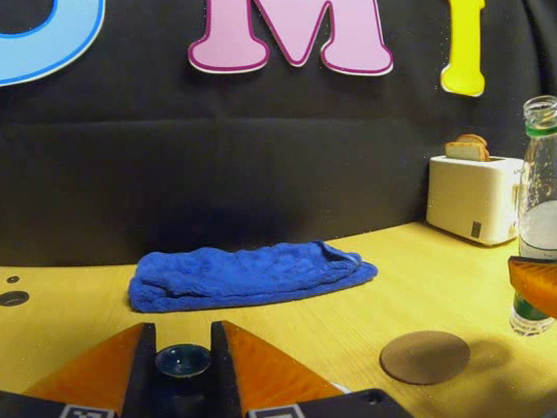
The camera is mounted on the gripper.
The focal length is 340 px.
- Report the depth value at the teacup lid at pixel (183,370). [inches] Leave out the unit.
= 4.5
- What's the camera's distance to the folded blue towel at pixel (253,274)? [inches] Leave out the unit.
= 20.0
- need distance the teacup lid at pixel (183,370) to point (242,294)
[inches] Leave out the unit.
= 13.4
